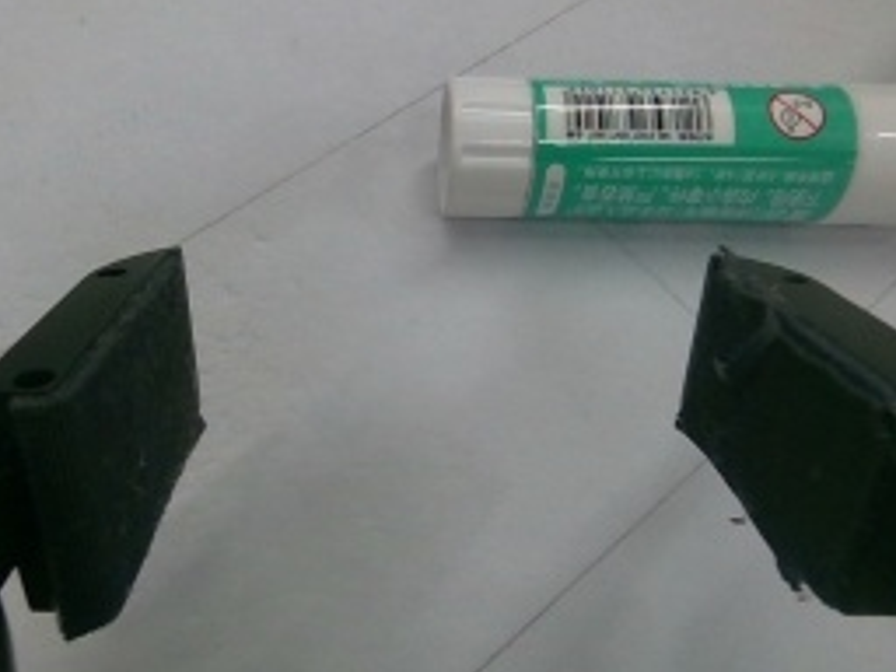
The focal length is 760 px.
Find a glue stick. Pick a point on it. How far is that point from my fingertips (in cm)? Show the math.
Where the fingertips would meet: at (425, 341), depth: about 10.8 cm
Glue stick: at (719, 148), depth: about 13.0 cm
Ahead = object depth - fingertip depth = 13.0 - 10.8 = 2.2 cm
Right of the fingertips: about 5.2 cm
Down from the fingertips: about -3.4 cm
Distance = sqrt(ahead^2 + right^2 + down^2) = sqrt(2.2^2 + 5.2^2 + (-3.4)^2) = 6.6 cm
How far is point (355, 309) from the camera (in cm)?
14.1
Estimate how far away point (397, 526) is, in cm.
12.5
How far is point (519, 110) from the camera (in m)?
0.130
